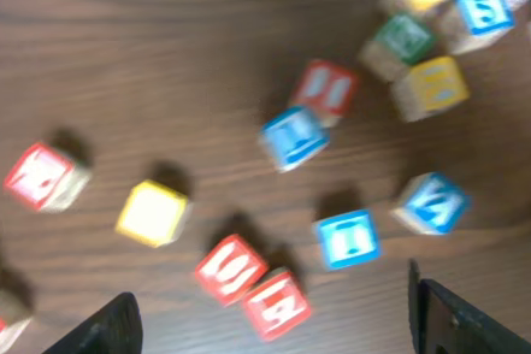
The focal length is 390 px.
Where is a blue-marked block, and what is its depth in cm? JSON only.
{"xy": [434, 205], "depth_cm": 24.2}
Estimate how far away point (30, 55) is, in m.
0.280
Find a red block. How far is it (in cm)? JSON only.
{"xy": [232, 266], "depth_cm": 23.5}
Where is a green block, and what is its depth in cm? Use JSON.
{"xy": [405, 35], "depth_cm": 25.6}
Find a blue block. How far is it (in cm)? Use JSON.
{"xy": [346, 230], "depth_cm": 23.9}
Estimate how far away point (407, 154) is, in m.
0.277
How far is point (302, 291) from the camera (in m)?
0.264
